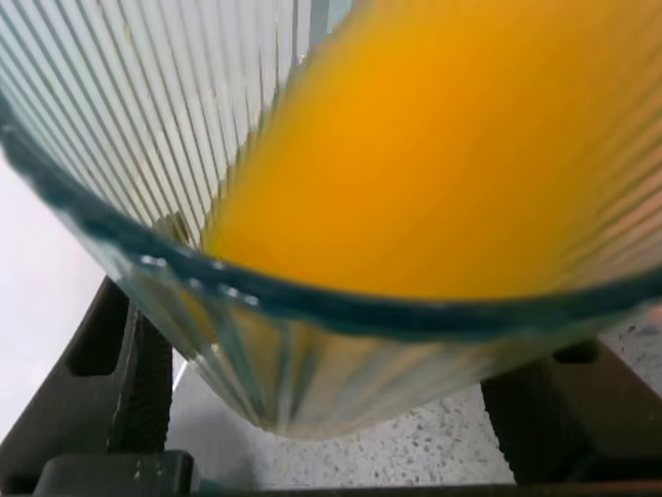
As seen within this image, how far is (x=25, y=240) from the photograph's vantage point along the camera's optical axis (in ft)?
0.968

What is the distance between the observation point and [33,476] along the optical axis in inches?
2.23

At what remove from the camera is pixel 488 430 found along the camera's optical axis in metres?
0.205

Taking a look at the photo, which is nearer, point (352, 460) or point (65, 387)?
point (65, 387)

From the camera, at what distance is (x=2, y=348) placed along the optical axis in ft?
1.101

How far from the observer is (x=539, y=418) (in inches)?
3.07

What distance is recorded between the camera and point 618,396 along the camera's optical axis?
0.074 meters

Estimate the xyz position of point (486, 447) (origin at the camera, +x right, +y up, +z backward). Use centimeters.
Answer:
(6.8, -8.8, -20.5)

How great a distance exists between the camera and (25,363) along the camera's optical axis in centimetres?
35.3

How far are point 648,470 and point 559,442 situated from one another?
0.035ft

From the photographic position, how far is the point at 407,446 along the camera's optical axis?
234mm

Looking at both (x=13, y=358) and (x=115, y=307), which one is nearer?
(x=115, y=307)

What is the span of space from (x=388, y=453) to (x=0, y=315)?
0.303m

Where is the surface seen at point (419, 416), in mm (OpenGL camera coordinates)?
(44, -85, -231)

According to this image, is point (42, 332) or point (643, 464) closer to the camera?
point (643, 464)
